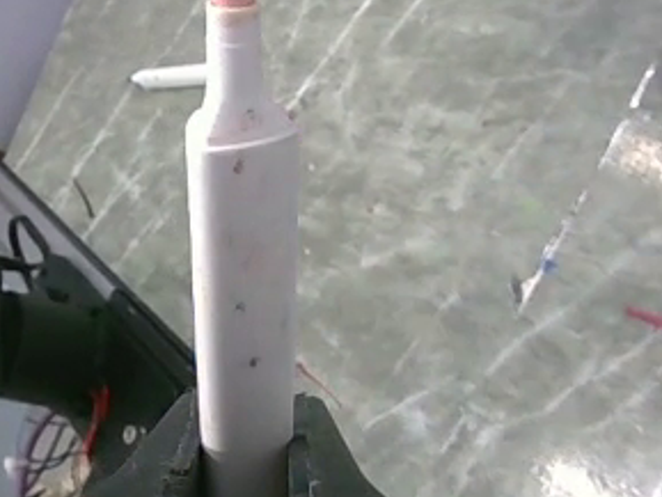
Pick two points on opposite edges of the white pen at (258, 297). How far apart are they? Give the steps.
Physical size ~ 1.2 cm
Endpoints: (193, 297), (294, 297)
Apparent size = 294 - 193 = 101 px
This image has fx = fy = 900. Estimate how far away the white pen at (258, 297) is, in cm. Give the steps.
Distance = focal length * physical size / apparent size = 900 * 1.2 / 101 = 10.7 cm
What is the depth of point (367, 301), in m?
0.405
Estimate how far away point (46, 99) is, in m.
0.698
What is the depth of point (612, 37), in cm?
34.3
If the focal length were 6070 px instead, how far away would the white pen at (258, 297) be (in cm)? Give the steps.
Distance = focal length * physical size / apparent size = 6070 * 1.2 / 101 = 72.1 cm
